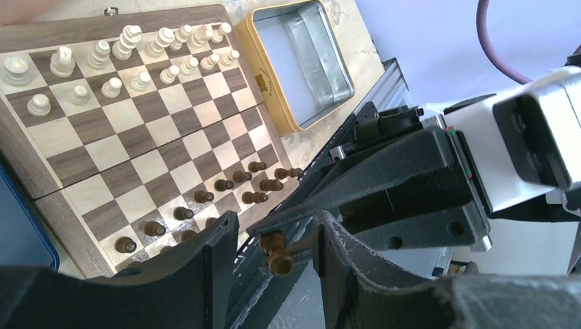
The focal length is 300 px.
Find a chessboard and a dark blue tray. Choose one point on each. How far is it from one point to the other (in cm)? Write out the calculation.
Chessboard: at (114, 159), depth ≈ 29.4 cm
Dark blue tray: at (27, 248), depth ≈ 25.9 cm
Gap across the image ≈ 9.8 cm
Depth gap = 29.4 - 25.9 = 3.5 cm
Straight-line distance = √(gap across the image² + depth gap²) = √(9.8² + 3.5²) = 10.4 cm
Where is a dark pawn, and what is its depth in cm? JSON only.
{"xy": [182, 212], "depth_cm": 32.6}
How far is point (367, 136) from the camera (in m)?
0.57
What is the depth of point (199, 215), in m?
0.35
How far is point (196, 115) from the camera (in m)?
0.36
